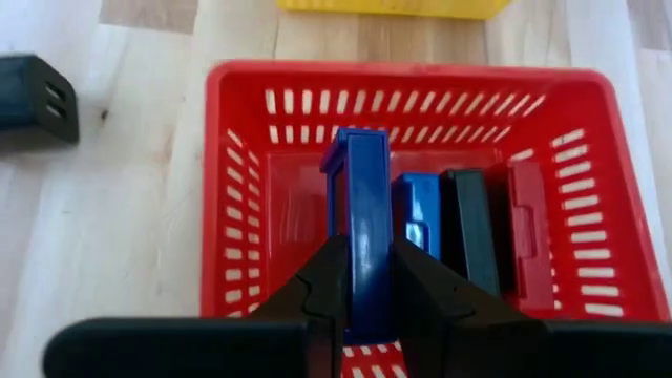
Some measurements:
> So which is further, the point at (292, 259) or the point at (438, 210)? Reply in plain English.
Of the point at (292, 259) and the point at (438, 210), the camera is farther from the point at (292, 259).
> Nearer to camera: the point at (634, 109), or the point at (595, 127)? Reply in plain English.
In the comparison between the point at (634, 109) and the point at (595, 127), the closer to the camera is the point at (595, 127).
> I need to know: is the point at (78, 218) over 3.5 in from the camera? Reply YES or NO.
YES
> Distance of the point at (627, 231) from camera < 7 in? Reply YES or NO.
YES
